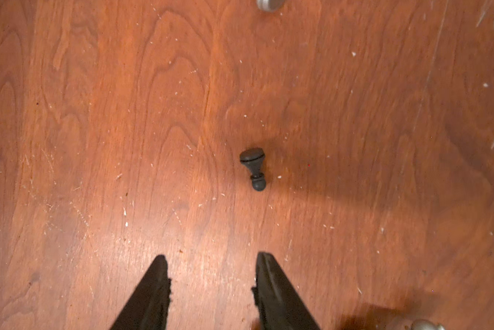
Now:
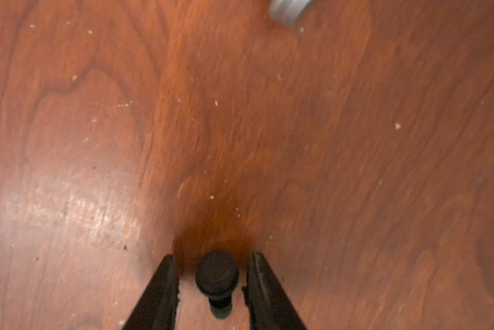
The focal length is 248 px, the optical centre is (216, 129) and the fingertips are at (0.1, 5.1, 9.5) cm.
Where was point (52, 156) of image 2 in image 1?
[160, 104]
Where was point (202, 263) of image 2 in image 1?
[244, 155]
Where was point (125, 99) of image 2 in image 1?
[194, 68]
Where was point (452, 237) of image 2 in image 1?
[421, 123]
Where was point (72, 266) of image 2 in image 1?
[171, 168]
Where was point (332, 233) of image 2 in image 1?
[326, 130]
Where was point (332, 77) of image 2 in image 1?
[304, 34]
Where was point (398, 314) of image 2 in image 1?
[396, 190]
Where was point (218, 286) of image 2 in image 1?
[253, 161]
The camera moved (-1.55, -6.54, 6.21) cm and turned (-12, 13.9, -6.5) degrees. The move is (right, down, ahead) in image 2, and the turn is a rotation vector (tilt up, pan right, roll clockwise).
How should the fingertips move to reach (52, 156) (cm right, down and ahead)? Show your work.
Match in image 1: (160, 104)
Lens distortion: small
With the camera's turn undone = (160, 104) rotated by (12, -13.9, 6.5) degrees = (94, 33)
Shift in y = 33 - 156 = -123 px
Pixels from centre = 33 - 129 = -96 px
Depth = (focal length × move down - pixels from centre × move ahead) / shift = (248 × (-6.54) - (-96) × 6.21) / (-123) = (-1621.92 - (-596.16)) / (-123) = -1025.76 / (-123) = 8.3 cm
Right of the camera = (x - centre x) × depth / focal length = (52 - 216) × 8.3 / 248 = -5.5 cm
Down from the camera = (y - centre y) × depth / focal length = (156 - 129) × 8.3 / 248 = 0.9 cm
From the fingertips = (right, down, depth) - fingertips = (-5.5, 0.9, 8.3) - (0.1, 5.1, 9.5) = (-5.6, -4.2, -1.2) cm
Between the fingers? no
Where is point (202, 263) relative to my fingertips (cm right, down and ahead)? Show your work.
Match in image 1: (244, 155)
Lens distortion: small
With the camera's turn undone = (244, 155) rotated by (12, -13.9, 6.5) degrees = (183, 102)
Shift in y = 102 - 263 = -161 px
Pixels from centre = 102 - 129 = -27 px
Depth = (focal length × move down - pixels from centre × move ahead) / shift = (248 × (-6.54) - (-27) × 6.21) / (-161) = (-1621.92 - (-167.67)) / (-161) = -1454.25 / (-161) = 9.0 cm
Right of the camera ≈ -0.5 cm
Down from the camera ≈ 4.5 cm
From the fingertips = (right, down, depth) - fingertips = (-0.5, 4.5, 9.0) - (0.1, 5.1, 9.5) = (-0.6, -0.6, -0.5) cm
Between the fingers? yes
